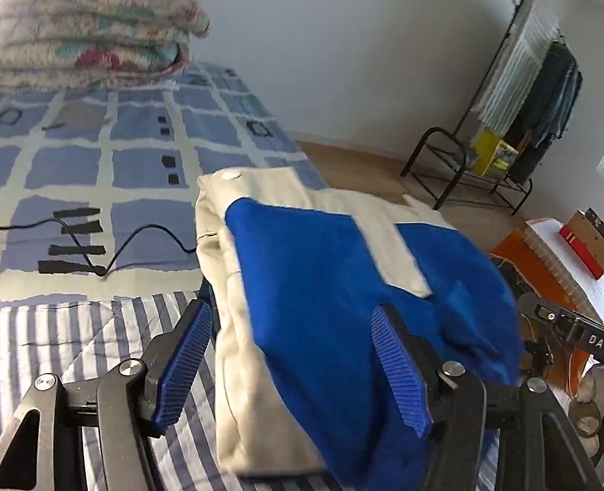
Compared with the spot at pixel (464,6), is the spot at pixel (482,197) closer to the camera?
No.
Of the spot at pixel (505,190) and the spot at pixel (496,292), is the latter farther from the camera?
No.
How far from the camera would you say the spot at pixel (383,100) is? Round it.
I'd say 1.6 meters.
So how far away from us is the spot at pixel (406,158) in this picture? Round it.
Roughly 2.0 meters from the viewpoint.
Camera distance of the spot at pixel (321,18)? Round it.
It's 1.1 meters away.
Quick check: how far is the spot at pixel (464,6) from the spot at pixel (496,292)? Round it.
1.9 meters or so.
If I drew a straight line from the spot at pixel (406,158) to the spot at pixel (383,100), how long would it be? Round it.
Roughly 0.5 meters in a straight line.
